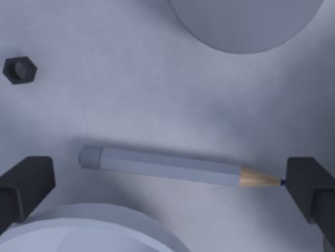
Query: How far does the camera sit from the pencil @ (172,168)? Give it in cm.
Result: The pencil @ (172,168) sits about 12.2 centimeters away.
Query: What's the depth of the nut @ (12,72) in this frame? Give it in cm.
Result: Its depth is about 12.3 centimeters.
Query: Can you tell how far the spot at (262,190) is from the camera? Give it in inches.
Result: Estimated at 5.2 inches.
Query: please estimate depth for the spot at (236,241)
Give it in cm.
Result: It's roughly 14.0 centimeters from the lens.
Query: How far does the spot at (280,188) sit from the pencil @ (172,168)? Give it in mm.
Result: Roughly 48 millimeters in a straight line.
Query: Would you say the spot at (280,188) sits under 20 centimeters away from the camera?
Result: Yes
